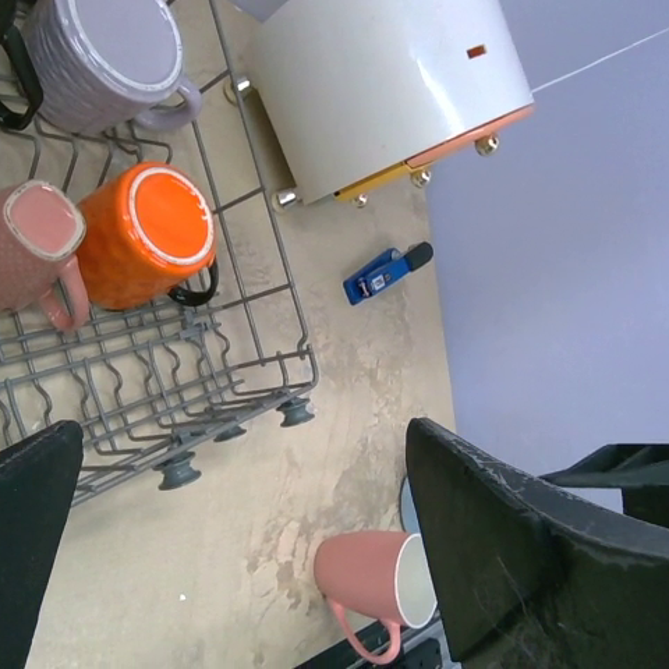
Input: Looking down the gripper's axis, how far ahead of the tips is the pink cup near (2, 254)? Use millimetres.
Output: Roughly 150 mm.
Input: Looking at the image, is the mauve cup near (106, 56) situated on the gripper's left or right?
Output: Left.
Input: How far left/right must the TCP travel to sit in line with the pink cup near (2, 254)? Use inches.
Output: Roughly 5 in to the left.
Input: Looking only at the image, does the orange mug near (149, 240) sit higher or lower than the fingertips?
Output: The orange mug near (149, 240) is higher in the image.
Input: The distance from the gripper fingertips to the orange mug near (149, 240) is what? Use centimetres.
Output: About 23 cm.
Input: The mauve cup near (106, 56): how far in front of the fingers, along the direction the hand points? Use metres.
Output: 0.29 m.
